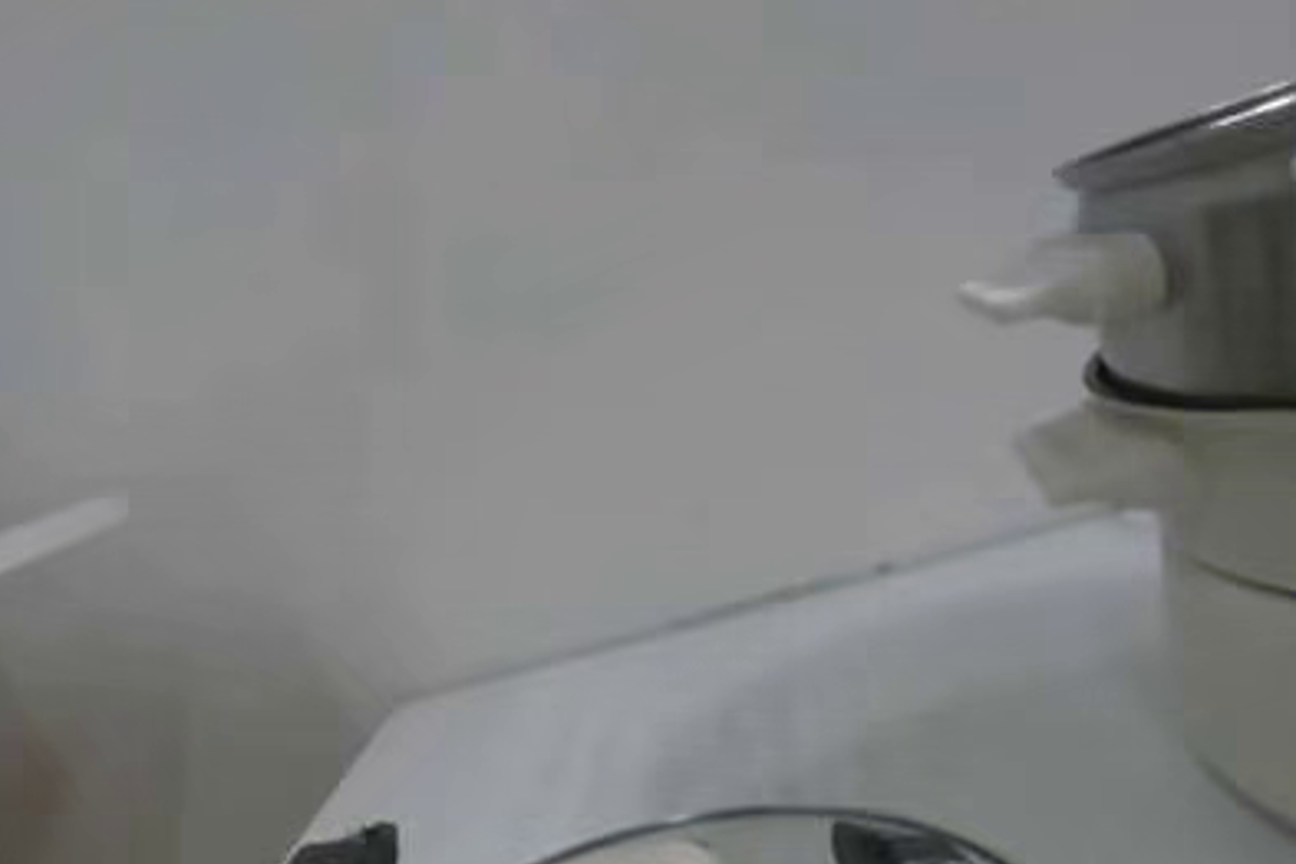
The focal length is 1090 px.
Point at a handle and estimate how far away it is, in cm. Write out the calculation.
Position in the image: (1083, 278)
Edge pixels: (971, 280), (1165, 280)
Span in the image = 1165 - 971 = 194 px
Actual span ≈ 6.1 cm
Depth = focal length × actual span / span in the image = 1090 × 6.1 / 194 = 34.3 cm
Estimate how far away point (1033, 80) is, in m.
0.617
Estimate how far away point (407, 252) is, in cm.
70.5
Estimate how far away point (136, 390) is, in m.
0.763
